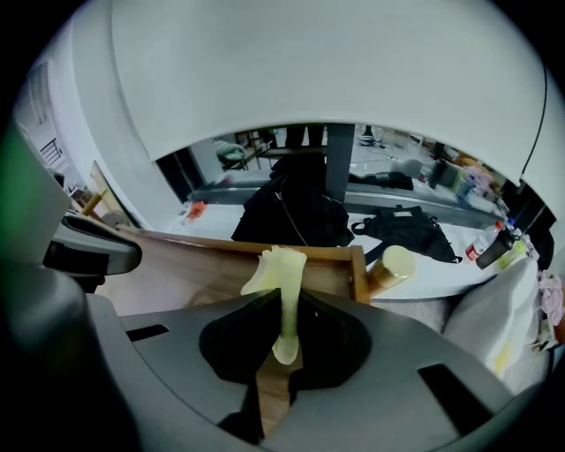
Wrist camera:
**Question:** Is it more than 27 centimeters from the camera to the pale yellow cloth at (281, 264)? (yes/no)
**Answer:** No.

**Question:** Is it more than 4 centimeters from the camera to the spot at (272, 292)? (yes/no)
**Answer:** Yes.

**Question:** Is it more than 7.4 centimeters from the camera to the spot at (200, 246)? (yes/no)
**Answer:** Yes.

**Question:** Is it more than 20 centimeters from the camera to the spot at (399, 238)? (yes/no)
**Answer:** Yes.

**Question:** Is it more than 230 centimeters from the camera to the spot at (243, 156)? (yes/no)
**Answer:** No.

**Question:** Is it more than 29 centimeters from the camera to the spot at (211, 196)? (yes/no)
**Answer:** Yes.

